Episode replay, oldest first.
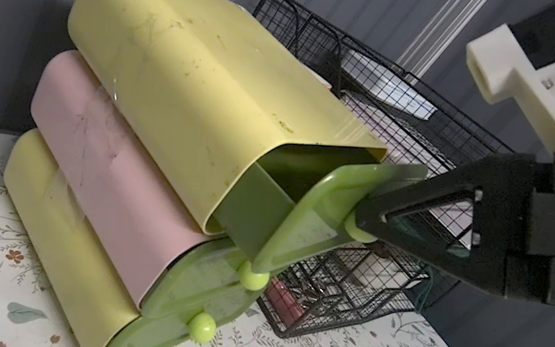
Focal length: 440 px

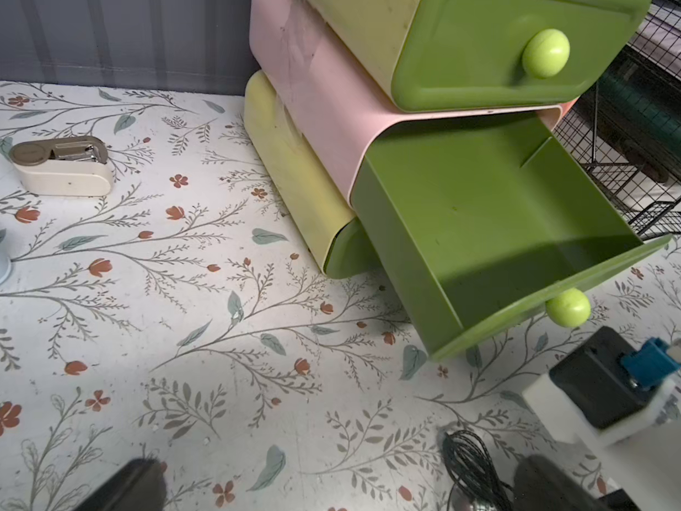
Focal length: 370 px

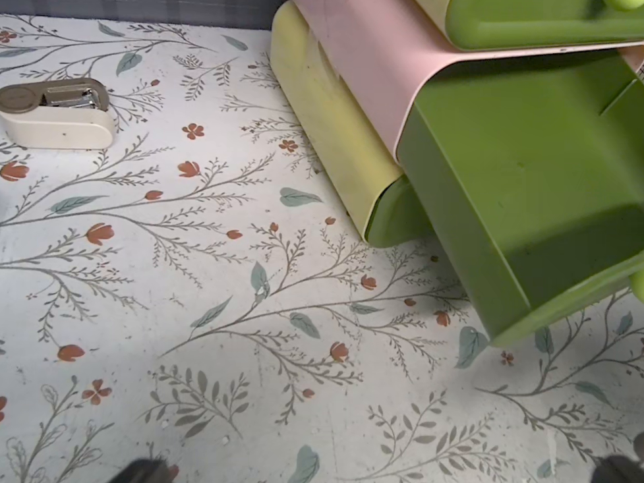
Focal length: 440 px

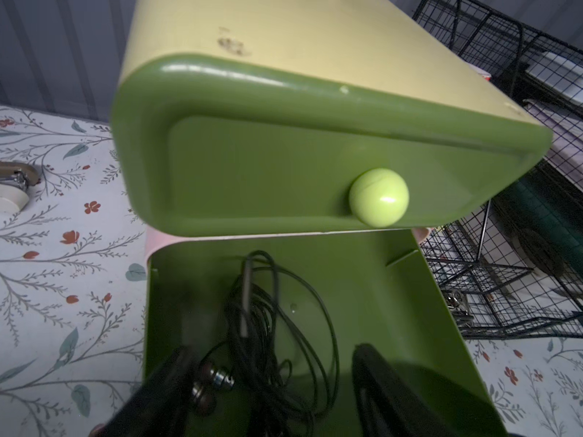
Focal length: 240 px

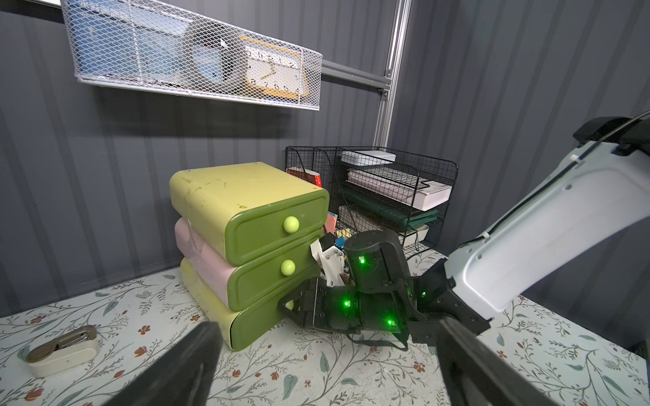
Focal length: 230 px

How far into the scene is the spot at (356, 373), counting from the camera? About 0.349 m
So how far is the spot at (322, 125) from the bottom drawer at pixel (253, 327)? About 0.541 m
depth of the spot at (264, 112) About 0.578 m
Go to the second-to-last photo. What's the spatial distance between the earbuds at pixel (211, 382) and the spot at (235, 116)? About 0.136 m
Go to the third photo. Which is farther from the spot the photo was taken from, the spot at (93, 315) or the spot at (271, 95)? The spot at (271, 95)
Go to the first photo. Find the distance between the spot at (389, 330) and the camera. About 0.679 m
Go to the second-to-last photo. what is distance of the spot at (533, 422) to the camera About 0.294 m
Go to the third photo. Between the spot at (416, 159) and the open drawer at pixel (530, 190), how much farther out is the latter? About 0.042 m
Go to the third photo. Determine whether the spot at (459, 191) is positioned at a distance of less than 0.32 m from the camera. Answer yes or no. Yes
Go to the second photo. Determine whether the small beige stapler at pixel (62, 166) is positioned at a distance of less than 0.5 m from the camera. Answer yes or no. Yes
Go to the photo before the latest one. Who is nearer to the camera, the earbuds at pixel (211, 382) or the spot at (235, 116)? The spot at (235, 116)
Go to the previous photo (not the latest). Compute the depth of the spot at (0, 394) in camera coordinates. About 0.156 m
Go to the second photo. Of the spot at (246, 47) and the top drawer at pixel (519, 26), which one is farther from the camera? The spot at (246, 47)
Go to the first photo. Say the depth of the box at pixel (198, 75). About 0.255 m
